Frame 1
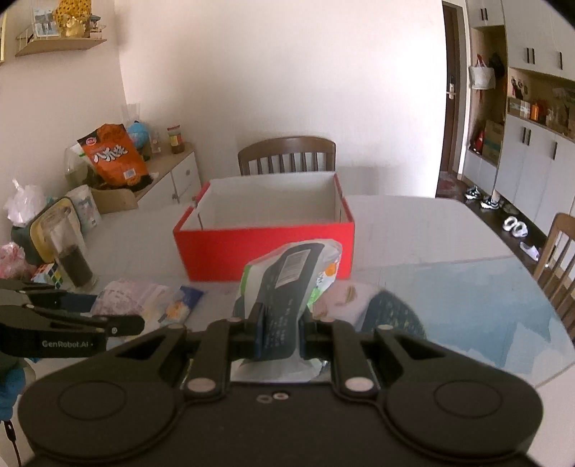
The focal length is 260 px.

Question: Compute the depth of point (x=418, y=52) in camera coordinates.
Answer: 89.1 centimeters

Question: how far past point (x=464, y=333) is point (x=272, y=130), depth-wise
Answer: 87.5 centimeters

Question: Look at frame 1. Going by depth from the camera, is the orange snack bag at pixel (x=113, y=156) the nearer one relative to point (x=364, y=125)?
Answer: Yes

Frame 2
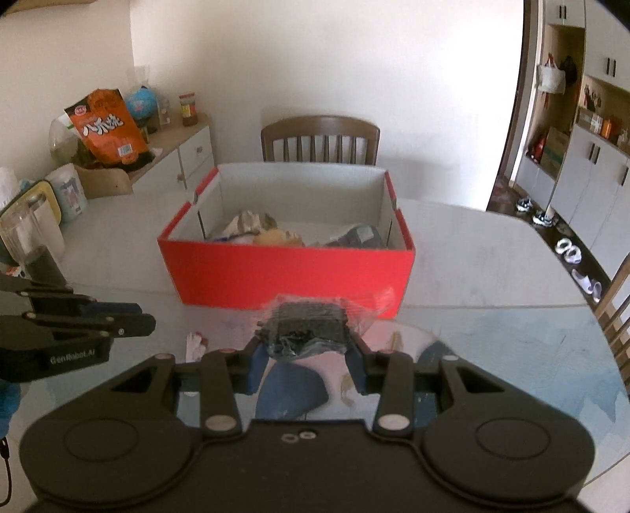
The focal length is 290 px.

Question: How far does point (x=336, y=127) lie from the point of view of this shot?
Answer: 101.1 centimeters

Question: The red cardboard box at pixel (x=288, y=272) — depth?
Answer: 30.5 centimeters

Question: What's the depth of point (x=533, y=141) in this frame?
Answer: 200.4 centimeters

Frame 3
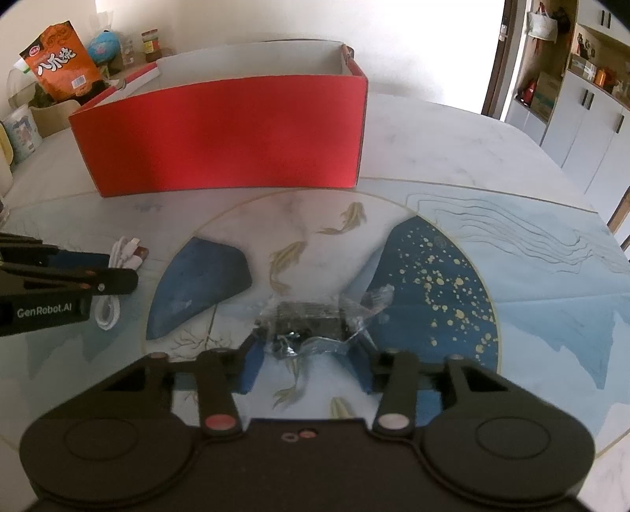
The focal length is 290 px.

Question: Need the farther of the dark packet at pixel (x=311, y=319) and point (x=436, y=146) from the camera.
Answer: Point (x=436, y=146)

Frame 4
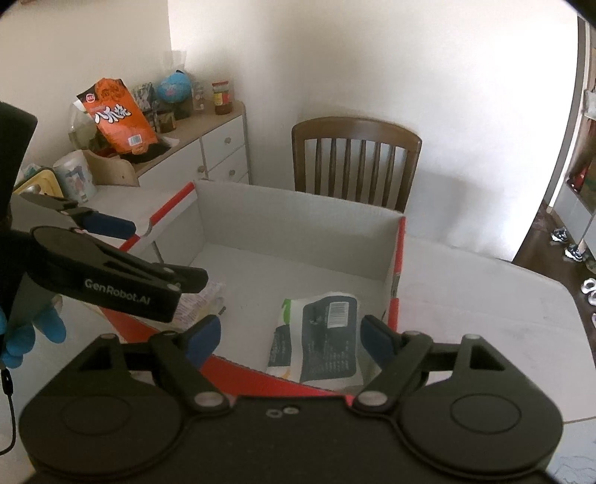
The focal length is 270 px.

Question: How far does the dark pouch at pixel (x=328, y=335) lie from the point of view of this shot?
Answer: 24.1 centimeters

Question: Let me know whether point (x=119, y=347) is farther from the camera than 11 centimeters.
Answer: No

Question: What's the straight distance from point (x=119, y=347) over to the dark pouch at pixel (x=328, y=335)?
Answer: 19.4 centimeters

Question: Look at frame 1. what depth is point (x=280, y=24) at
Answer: 88.0 centimeters

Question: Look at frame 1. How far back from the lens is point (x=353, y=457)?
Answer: 3.5 centimeters

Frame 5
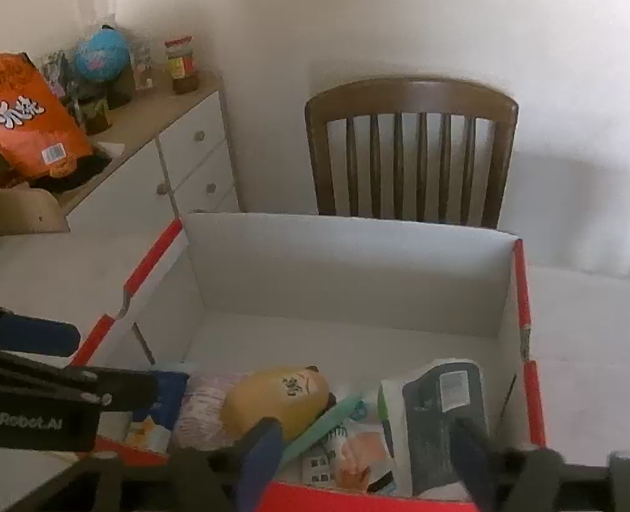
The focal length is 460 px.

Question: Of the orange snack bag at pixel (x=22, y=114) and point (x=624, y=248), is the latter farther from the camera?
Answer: Yes

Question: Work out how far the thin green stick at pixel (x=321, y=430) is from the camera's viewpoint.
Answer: 28.8 centimeters

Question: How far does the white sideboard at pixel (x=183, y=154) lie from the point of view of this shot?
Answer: 95.3 centimeters

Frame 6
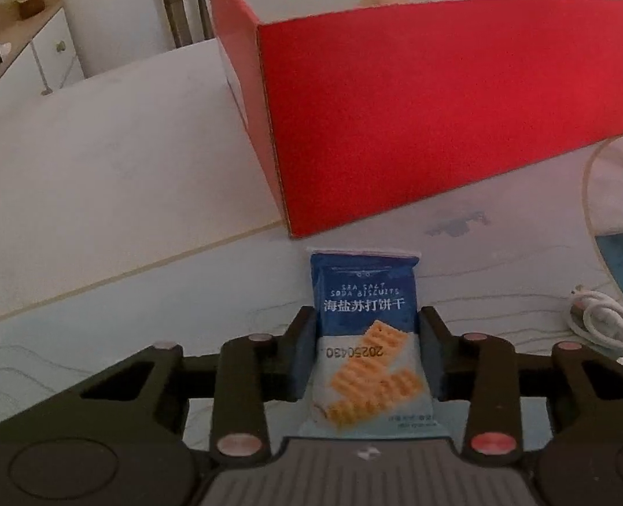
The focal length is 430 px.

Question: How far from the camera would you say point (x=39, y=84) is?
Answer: 60.4 centimeters

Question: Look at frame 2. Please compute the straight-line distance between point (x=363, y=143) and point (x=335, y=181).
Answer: 73.5 centimeters

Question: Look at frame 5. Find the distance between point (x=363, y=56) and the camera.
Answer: 97.4 centimeters

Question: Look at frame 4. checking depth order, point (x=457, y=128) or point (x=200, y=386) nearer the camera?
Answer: Point (x=200, y=386)

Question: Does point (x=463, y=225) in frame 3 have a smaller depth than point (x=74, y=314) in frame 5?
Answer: Yes

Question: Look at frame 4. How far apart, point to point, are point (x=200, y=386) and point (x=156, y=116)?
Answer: 100.6 centimeters

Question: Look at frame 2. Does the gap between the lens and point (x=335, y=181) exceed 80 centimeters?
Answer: No

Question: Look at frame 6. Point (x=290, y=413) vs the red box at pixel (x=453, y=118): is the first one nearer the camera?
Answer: Yes

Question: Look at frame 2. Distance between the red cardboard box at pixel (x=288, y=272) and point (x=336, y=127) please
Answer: 89.8 centimeters

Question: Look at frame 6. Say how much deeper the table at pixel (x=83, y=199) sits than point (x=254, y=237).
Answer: 4.0 centimeters

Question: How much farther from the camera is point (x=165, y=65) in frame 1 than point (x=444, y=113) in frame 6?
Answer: 80.1 centimeters

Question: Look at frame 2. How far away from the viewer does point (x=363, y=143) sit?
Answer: 106.4 centimeters

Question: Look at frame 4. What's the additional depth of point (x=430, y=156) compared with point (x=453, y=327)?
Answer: 59.4 centimeters

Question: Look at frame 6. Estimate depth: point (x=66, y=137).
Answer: 31.9 centimeters

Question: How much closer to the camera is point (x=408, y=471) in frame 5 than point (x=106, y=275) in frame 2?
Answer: 14.9 centimeters

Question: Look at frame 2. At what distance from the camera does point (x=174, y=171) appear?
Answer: 83.9 centimeters

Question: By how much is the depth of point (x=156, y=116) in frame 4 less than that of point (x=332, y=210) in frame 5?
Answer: 28.5 centimeters

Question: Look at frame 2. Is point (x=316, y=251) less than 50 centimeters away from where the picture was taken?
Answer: Yes

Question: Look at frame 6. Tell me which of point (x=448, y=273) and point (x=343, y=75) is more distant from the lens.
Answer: Point (x=448, y=273)

